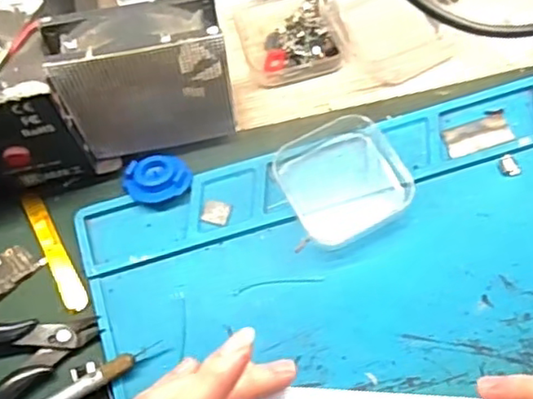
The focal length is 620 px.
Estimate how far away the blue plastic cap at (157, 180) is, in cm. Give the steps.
Edge pixels: (122, 180), (192, 180)
Physical span ≈ 3.9 cm
Span in pixels = 192 - 122 = 70 px
Depth = focal length * physical span / span in pixels = 620 * 3.9 / 70 = 34.5 cm
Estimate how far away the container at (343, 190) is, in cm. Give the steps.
Edge pixels: (292, 210), (396, 151)
Physical span ≈ 6.5 cm
Span in pixels = sqrt((396 - 292)^2 + (210 - 151)^2) = 120 px
Depth = focal length * physical span / span in pixels = 620 * 6.5 / 120 = 33.6 cm
